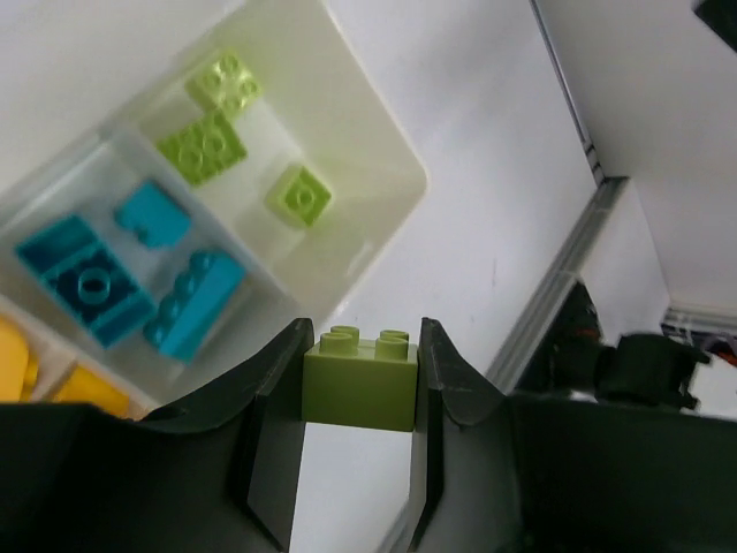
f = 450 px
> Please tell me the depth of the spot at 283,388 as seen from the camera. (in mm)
99
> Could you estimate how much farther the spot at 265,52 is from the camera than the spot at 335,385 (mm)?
138
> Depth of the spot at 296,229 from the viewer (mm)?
315
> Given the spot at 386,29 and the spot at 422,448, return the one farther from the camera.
spot at 386,29
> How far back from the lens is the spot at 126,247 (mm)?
254
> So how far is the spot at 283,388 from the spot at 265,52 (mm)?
228
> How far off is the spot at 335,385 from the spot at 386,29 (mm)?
326
